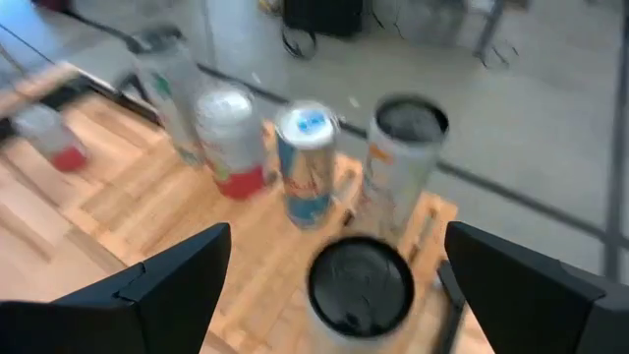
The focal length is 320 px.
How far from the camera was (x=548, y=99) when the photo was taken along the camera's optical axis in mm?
2117

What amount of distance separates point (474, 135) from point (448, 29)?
1245mm

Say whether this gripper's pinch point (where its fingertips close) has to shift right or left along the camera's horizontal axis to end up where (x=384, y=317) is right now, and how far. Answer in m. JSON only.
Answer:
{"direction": "right", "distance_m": 0.024}

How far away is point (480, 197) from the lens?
1.622 m

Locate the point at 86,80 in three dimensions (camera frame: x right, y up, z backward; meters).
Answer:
(-0.554, 0.243, -0.775)

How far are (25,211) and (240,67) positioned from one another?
1942 mm

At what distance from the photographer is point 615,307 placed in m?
0.054

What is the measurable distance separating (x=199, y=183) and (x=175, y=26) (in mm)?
2842

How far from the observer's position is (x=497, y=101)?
2.096 meters

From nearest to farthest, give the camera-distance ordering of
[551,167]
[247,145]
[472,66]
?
[247,145], [551,167], [472,66]

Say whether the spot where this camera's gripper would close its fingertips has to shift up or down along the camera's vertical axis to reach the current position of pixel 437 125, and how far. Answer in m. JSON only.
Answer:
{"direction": "up", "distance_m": 0.058}

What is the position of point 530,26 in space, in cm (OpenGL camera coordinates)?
(190.1, 132.9, -273.2)

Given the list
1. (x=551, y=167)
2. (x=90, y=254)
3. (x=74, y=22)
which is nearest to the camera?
(x=90, y=254)

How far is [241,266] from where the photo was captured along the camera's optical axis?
1.069 feet

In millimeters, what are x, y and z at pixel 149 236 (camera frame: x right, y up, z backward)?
(-178, -63, -347)

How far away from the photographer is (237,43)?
250.1 cm

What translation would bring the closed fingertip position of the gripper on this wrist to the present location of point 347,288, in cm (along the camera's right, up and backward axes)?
(0.7, -3.6, -5.0)

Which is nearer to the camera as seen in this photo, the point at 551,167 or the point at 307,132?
the point at 307,132

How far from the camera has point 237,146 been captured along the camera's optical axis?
302 millimetres

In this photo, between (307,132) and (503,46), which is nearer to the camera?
(307,132)

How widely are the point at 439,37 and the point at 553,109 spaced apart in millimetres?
1019

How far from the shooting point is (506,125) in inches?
77.04

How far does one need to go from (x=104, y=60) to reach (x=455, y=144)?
254.3 centimetres

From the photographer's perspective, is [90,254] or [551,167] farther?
[551,167]

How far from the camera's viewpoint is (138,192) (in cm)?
38.5

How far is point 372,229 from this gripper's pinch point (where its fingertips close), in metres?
0.209

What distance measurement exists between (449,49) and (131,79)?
241.8 cm
